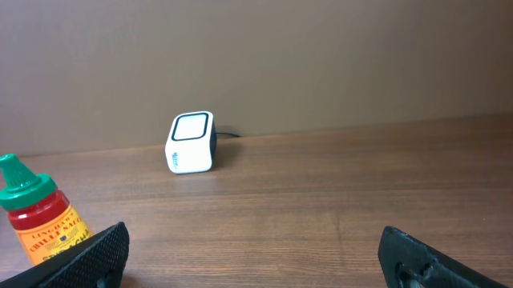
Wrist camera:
Question: Quick one: is the bottle seen at <46, 222> leftward of the tool tip?
Answer: yes

Question: How far must the end effector move forward until its tips are level with the bottle seen at <46, 222>? Tell me briefly.
Answer: 108 mm forward.

